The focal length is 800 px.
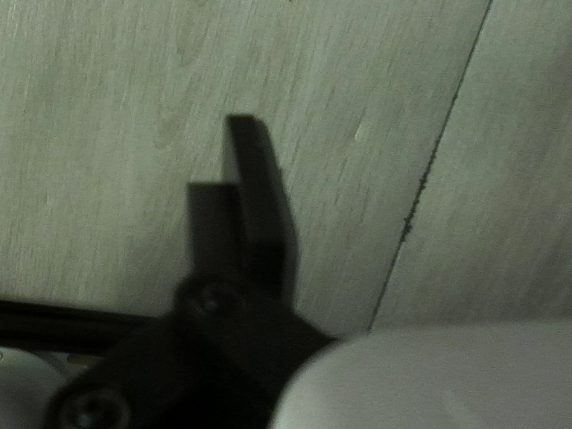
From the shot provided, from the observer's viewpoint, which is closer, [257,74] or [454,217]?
[257,74]

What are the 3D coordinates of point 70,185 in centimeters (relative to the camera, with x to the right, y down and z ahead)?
(-12.7, -1.6, 45.9)

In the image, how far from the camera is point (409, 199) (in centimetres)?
52.4

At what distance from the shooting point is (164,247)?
49.5 cm

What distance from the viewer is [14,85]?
42.2 centimetres

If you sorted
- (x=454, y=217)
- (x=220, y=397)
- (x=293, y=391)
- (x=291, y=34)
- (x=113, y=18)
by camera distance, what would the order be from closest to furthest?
(x=293, y=391)
(x=220, y=397)
(x=113, y=18)
(x=291, y=34)
(x=454, y=217)

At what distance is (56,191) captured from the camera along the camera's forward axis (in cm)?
45.9

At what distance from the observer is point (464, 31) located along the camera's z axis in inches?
18.80

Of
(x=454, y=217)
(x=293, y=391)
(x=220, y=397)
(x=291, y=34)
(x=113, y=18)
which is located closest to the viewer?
(x=293, y=391)

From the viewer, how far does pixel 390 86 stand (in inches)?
18.99

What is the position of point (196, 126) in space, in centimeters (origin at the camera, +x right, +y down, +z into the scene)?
(-5.2, -5.1, 46.2)

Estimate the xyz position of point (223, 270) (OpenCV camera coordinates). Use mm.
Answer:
(-9, 8, 114)

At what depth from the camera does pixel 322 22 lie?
1.483ft

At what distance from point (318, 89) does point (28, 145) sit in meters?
0.17

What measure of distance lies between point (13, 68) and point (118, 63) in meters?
0.06

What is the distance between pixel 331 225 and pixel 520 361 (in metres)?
0.43

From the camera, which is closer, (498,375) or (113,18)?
(498,375)

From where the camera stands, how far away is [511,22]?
48.2cm

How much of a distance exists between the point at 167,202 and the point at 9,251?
0.10 m

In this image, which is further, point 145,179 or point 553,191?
point 553,191

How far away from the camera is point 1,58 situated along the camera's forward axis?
413 millimetres
